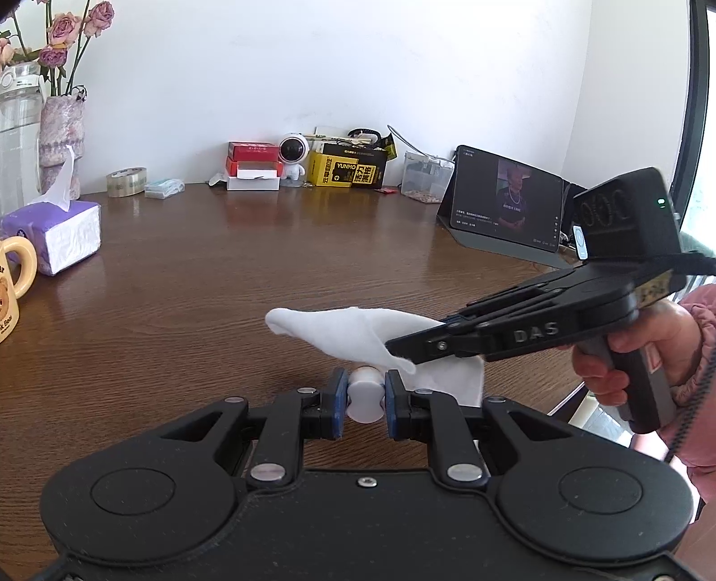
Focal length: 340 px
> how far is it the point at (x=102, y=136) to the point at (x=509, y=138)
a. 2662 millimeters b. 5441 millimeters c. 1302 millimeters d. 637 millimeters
c
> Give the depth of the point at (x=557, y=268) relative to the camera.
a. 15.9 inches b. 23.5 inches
b
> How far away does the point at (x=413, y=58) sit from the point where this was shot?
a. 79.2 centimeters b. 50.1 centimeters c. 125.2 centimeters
a
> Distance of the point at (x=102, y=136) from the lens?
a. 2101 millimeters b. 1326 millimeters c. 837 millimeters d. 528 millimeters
d
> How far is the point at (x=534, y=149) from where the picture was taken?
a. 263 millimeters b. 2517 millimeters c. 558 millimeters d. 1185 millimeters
d
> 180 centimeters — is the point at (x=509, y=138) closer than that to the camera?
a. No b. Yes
b
